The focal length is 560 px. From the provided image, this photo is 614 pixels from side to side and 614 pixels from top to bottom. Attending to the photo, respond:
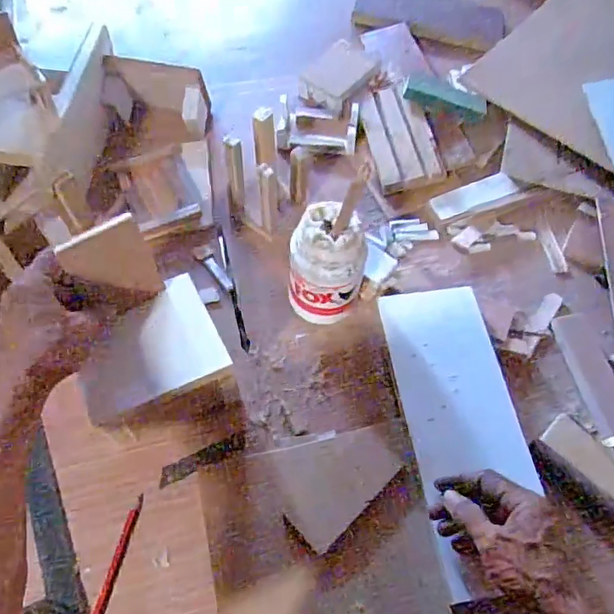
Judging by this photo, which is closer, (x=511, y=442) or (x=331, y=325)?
(x=511, y=442)

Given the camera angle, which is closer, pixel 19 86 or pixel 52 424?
pixel 52 424

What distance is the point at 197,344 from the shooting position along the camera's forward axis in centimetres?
51.2

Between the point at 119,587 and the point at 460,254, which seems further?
the point at 460,254

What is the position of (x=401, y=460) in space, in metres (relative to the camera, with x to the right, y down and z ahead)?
(0.090, 0.147, 0.532)

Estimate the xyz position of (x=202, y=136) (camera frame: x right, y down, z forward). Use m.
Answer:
(-0.138, -0.225, 0.737)

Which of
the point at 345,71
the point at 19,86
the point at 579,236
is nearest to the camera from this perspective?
the point at 19,86

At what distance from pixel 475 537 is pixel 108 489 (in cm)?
33.2

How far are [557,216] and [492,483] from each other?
0.41 meters

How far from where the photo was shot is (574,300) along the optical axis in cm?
65.8

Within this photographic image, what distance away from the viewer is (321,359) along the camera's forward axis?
1.992 feet

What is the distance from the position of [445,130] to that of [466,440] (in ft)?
1.47

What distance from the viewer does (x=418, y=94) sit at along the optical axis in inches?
31.25

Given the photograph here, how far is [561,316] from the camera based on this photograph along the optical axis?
643mm

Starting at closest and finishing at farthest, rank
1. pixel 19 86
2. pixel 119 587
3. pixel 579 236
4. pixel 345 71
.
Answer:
pixel 119 587, pixel 19 86, pixel 579 236, pixel 345 71

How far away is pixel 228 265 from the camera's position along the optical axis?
66.2 centimetres

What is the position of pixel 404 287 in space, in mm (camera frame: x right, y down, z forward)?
(113, -22, 644)

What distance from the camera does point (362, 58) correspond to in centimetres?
84.1

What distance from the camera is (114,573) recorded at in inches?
19.61

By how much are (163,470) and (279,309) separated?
21.6 centimetres

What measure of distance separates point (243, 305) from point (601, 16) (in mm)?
764

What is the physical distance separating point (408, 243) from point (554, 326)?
0.635 feet

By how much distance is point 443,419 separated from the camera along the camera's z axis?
54.9 cm
